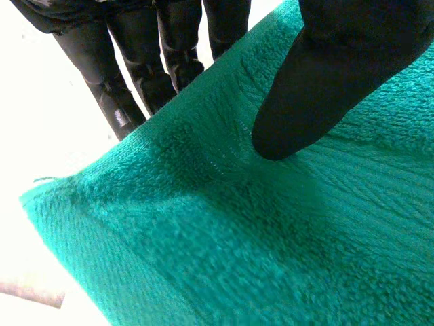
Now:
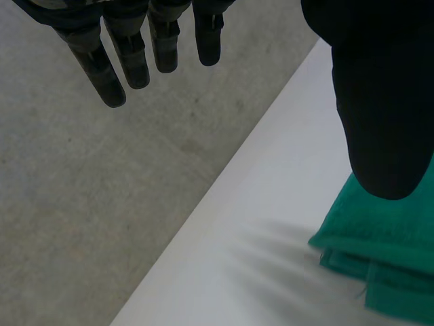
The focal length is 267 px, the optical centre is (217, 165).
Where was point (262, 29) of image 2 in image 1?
out of view
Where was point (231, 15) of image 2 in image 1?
out of view
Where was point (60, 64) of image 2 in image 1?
out of view
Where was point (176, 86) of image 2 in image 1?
out of view
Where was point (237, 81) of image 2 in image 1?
out of view
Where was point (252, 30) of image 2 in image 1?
out of view
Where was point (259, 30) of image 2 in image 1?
out of view
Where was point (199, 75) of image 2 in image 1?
out of view
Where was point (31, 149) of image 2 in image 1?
out of view
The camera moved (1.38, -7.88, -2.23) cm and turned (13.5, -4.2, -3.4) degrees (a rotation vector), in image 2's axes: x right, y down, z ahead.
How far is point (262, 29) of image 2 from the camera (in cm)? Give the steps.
Same point in image 1: out of view, so can't triangulate
Depth by eye ≈ 77.5 cm
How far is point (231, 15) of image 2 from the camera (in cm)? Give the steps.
Same point in image 1: out of view, so can't triangulate
Depth by eye ≈ 73.7 cm
